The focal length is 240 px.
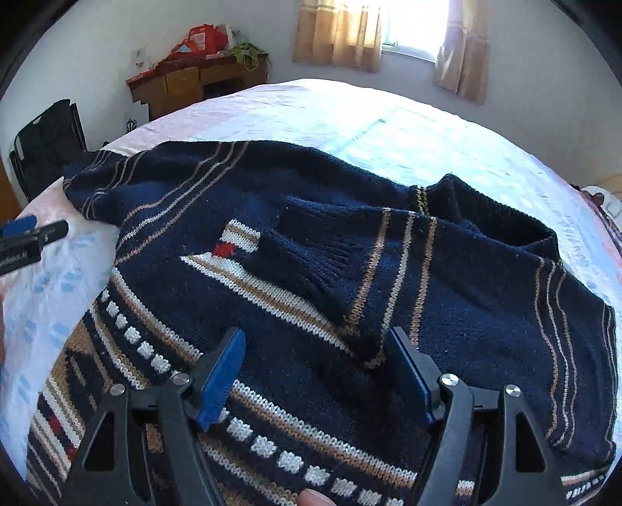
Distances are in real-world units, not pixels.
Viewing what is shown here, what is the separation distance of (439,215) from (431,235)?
39 millimetres

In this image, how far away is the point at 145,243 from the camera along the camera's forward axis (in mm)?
143

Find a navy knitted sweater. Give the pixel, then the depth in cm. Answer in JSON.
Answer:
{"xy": [459, 311], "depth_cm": 12.4}

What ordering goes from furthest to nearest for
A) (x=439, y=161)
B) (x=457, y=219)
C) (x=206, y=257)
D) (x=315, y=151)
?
(x=439, y=161) → (x=315, y=151) → (x=457, y=219) → (x=206, y=257)

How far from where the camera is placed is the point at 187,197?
192 mm

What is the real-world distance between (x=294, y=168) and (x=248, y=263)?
0.383ft

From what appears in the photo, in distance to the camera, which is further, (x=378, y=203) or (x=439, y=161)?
(x=439, y=161)

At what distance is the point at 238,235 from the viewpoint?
155 millimetres

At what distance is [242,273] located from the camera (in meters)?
0.14

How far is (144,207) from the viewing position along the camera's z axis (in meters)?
0.17

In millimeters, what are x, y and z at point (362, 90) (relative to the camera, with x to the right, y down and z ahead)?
(193, -702, 738)

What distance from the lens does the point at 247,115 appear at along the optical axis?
1.272 ft

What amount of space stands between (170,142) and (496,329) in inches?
15.81

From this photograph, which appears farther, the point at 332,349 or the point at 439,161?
the point at 439,161

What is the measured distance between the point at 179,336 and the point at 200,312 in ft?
0.06

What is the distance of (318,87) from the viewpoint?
0.69 meters

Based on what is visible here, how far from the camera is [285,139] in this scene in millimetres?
299

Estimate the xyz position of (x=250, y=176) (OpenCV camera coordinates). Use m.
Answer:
(-0.060, -0.087, 0.210)
